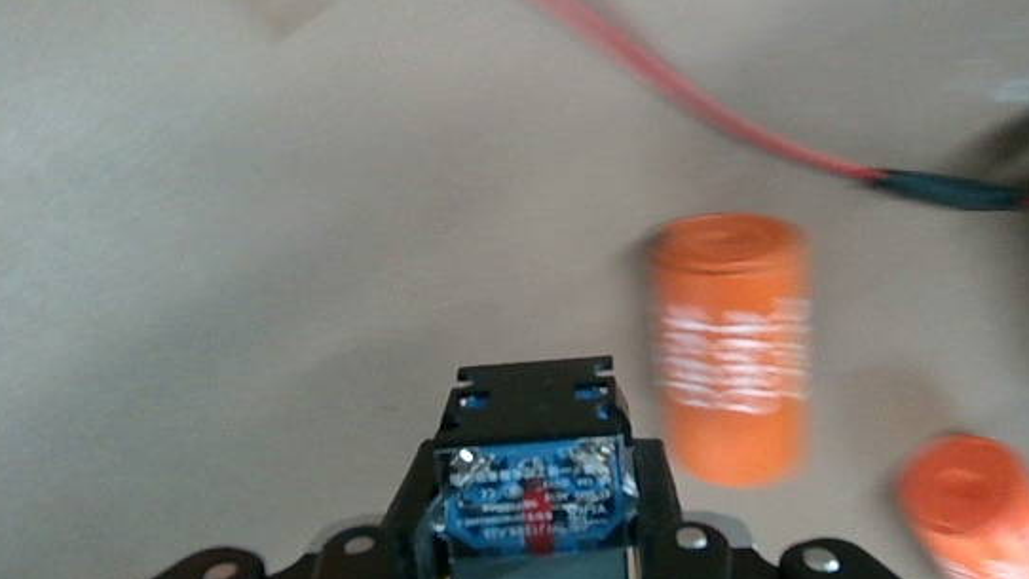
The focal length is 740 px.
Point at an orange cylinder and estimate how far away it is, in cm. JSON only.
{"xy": [729, 270], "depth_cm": 21.7}
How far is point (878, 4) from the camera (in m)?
0.240
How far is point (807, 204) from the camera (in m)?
0.258
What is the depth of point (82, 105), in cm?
21.6
